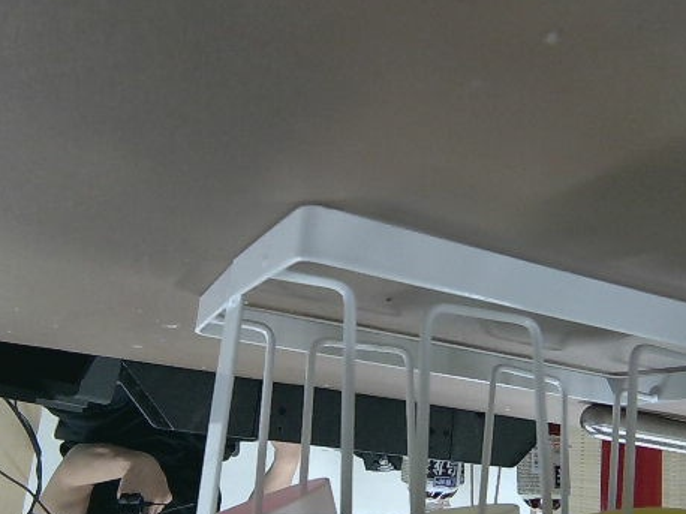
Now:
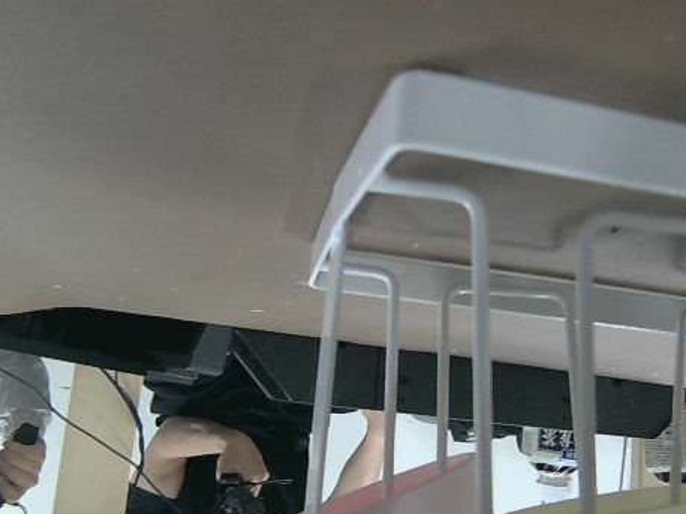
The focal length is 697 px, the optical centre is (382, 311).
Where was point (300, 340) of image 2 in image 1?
[184, 373]
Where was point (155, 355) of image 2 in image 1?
[45, 384]
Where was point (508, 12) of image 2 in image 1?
[237, 175]
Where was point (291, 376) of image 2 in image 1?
[173, 405]
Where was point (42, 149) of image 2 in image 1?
out of view
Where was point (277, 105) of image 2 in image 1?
[103, 210]
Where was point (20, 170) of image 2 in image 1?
out of view
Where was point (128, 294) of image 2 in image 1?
[15, 328]
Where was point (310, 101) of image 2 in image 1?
[126, 209]
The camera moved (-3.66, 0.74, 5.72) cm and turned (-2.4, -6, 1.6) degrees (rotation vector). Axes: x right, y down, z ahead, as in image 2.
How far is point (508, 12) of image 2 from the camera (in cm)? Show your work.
Same point in image 1: (237, 175)
Lens distortion: small
Without the rotation = (237, 175) rotated by (2.4, 6, -1.6) degrees = (307, 150)
Parallax in x = 307 − 508 = -201 px
Pixels from centre = 307 − 382 = -75 px
Depth = (focal length × move right − pixels from centre × move ahead) / parallax = (697 × (-3.66) − (-75) × 5.72) / (-201) = (-2551.02 − (-429)) / (-201) = -2122.02 / (-201) = 10.6 cm
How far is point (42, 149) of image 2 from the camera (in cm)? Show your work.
Same point in image 1: out of view, so can't triangulate
Depth ≈ 17.7 cm
